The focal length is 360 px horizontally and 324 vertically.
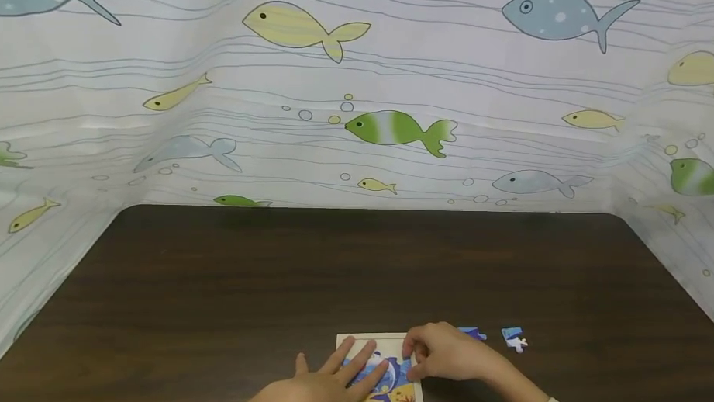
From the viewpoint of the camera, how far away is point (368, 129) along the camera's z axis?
560 millimetres

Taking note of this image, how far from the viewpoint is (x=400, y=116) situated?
543 mm

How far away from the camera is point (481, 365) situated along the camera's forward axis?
1.232 feet

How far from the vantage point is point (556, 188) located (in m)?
0.611

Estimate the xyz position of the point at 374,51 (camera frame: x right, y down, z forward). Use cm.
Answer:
(2.4, -21.3, 45.9)

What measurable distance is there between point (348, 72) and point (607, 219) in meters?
0.666

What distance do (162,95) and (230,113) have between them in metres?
0.094

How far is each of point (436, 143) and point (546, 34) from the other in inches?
8.61

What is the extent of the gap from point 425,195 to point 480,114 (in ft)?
0.625

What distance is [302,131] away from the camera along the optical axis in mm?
566

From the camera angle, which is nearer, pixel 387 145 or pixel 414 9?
pixel 414 9

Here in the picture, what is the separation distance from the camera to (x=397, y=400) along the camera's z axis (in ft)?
1.439

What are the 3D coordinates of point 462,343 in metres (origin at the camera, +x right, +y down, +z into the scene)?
(0.119, 0.177, 0.395)

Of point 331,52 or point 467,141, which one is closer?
point 331,52

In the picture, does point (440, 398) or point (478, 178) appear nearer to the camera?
point (440, 398)

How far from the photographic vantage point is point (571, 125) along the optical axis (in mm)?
504

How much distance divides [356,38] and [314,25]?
2.02 inches

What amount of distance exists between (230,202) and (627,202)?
768 mm

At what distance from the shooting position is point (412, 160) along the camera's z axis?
592mm

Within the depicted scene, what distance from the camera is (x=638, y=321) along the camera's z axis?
0.523 m

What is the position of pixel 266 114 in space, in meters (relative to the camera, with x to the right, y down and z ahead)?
(-0.130, -0.141, 0.539)
